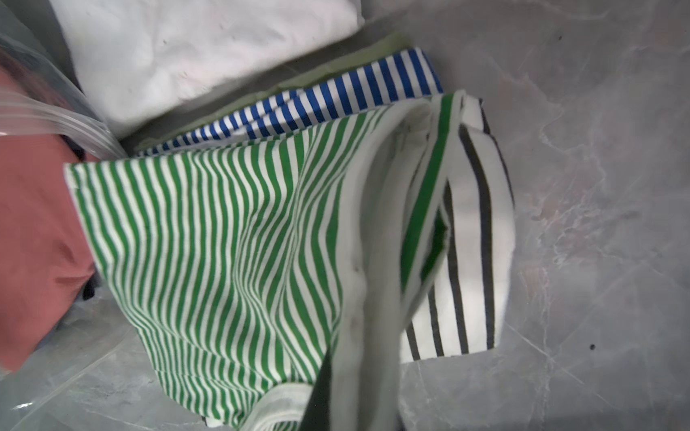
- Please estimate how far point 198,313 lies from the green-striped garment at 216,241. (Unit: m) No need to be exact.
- about 0.05 meters
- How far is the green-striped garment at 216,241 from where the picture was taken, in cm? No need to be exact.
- about 18 centimeters
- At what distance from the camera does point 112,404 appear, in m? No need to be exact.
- about 0.30 meters
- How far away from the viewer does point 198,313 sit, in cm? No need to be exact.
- about 19 centimeters
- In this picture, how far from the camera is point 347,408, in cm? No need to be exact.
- about 7 centimeters
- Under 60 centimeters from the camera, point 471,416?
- yes
